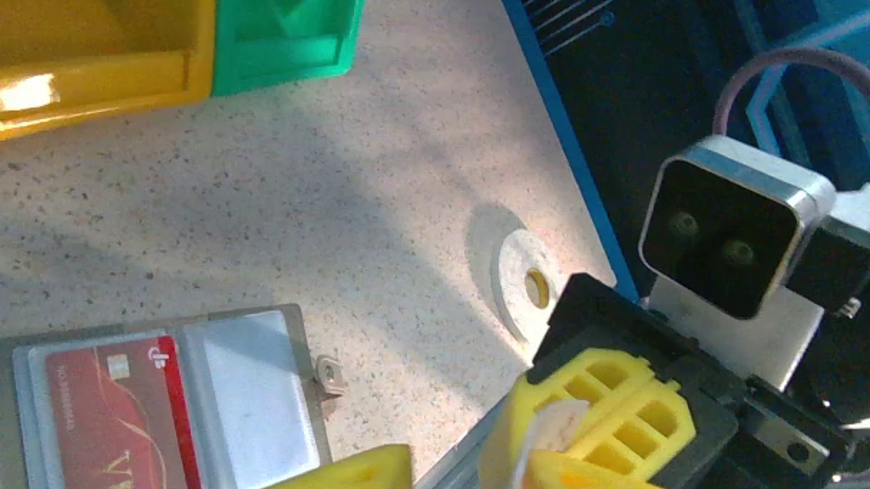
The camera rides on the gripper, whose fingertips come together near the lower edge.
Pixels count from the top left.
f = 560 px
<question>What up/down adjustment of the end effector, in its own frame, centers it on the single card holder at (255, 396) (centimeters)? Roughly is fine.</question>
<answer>Down by 12 cm</answer>
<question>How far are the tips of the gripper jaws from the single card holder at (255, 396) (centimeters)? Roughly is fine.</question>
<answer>Approx. 24 cm</answer>
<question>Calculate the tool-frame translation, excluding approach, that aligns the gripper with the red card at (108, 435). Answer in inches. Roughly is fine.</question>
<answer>Left by 6 in, then down by 4 in</answer>
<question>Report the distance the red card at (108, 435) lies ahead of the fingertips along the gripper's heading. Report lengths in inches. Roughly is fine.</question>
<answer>Approx. 4 in</answer>
